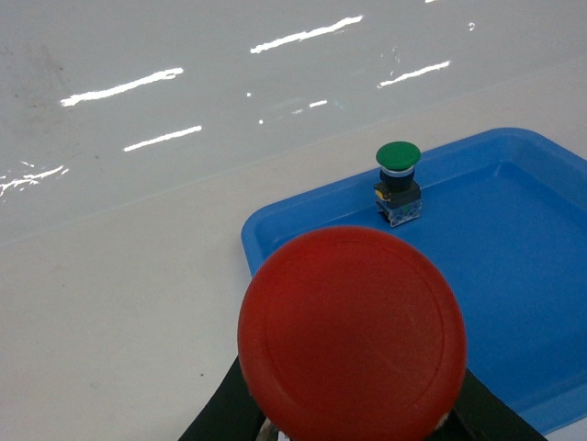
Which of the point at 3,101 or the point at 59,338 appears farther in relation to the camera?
the point at 3,101

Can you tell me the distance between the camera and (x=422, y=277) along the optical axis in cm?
6.4

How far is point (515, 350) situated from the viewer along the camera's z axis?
0.256 m

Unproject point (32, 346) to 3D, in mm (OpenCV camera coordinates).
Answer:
(-244, 119, 346)

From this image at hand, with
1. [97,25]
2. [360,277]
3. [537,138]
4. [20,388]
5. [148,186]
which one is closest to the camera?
[360,277]

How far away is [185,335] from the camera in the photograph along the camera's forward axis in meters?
0.323

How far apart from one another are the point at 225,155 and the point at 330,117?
154mm

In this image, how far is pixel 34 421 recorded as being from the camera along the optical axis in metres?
0.292

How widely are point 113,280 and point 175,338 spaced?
117mm

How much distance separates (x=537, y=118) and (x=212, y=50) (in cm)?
41.7

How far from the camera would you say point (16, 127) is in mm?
451

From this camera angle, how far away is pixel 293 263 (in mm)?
66

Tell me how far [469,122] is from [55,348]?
0.534 metres

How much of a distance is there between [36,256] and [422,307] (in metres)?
0.508

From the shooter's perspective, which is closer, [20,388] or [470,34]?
[20,388]

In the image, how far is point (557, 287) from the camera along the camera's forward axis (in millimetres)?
286

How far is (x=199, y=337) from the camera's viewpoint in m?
0.319

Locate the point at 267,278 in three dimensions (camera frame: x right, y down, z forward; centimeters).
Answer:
(-0.5, 1.0, 6.6)

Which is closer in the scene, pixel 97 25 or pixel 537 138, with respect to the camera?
pixel 537 138

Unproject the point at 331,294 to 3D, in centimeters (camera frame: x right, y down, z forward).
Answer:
(0.6, 1.3, 6.3)

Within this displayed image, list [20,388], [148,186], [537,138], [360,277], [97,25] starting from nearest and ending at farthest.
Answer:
[360,277], [20,388], [537,138], [97,25], [148,186]

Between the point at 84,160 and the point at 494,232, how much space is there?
482 millimetres

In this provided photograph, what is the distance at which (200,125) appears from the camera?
1.606ft
